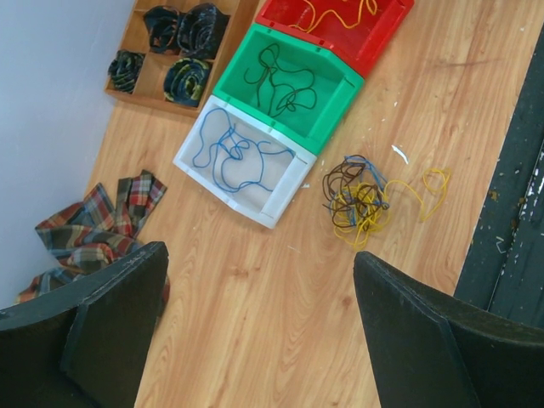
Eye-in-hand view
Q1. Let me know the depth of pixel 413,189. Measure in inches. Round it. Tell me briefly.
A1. Depth: 19 inches.

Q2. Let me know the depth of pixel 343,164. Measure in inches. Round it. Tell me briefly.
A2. Depth: 21 inches.

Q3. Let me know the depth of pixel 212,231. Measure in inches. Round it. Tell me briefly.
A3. Depth: 24 inches.

